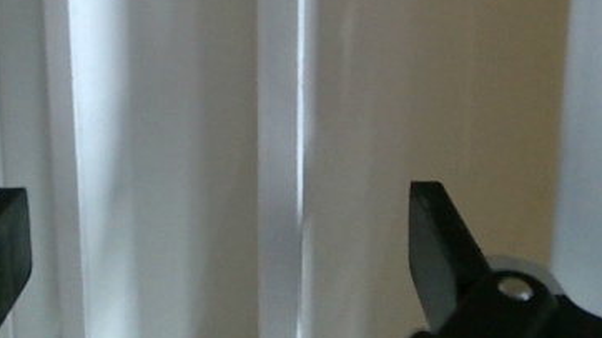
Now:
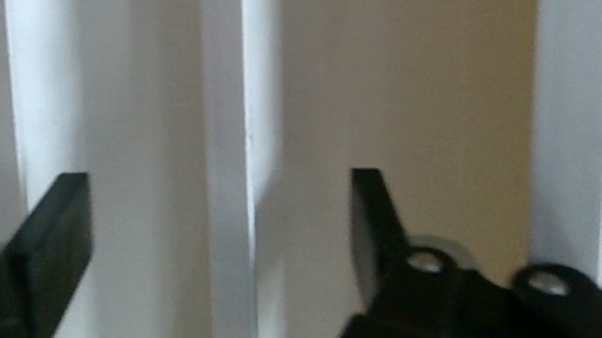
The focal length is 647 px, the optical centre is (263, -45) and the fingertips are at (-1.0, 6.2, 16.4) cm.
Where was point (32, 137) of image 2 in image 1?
[87, 110]
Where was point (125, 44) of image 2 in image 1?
[170, 10]
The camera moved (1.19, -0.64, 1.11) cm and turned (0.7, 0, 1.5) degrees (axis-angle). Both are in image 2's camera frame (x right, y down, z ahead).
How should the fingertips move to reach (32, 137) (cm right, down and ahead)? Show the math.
Match in image 1: (87, 110)
Lens distortion: small
With the camera's turn undone = (87, 110) rotated by (-0.7, 0, -1.5) degrees = (91, 123)
Shift in x = 91 - 32 = 59 px
Pixels from centre = 91 - 263 = -172 px
Depth = (focal length * move right - pixels from centre * move ahead) / shift = (647 * 1.19 - (-172) * 1.11) / 59 = (769.93 - (-190.92)) / 59 = 960.85 / 59 = 16.3 cm
Right of the camera = (x - centre x) * depth / focal length = (32 - 263) * 16.3 / 647 = -5.8 cm
Down from the camera = (y - centre y) * depth / focal length = (137 - (-45)) * 16.3 / 647 = 4.6 cm
Offset = (right, down, depth) - fingertips = (-5.8, 4.6, 16.3) - (-1.0, 6.2, 16.4) = (-4.8, -1.6, -0.1) cm
If I closed now, would that point be between the fingertips? maybe
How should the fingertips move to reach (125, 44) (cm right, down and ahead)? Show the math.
Match in image 1: (170, 10)
Lens distortion: small
With the camera's turn undone = (170, 10) rotated by (-0.7, 0, -1.5) degrees = (171, 20)
Shift in x = 171 - 125 = 46 px
Pixels from centre = 171 - 263 = -92 px
Depth = (focal length * move right - pixels from centre * move ahead) / shift = (647 * 1.19 - (-92) * 1.11) / 46 = (769.93 - (-102.12)) / 46 = 872.05 / 46 = 19.0 cm
Right of the camera = (x - centre x) * depth / focal length = (125 - 263) * 19.0 / 647 = -4.1 cm
Down from the camera = (y - centre y) * depth / focal length = (44 - (-45)) * 19.0 / 647 = 2.6 cm
Offset = (right, down, depth) - fingertips = (-4.1, 2.6, 19.0) - (-1.0, 6.2, 16.4) = (-3.1, -3.6, 2.6) cm
If I closed now, would that point be between the fingertips? no
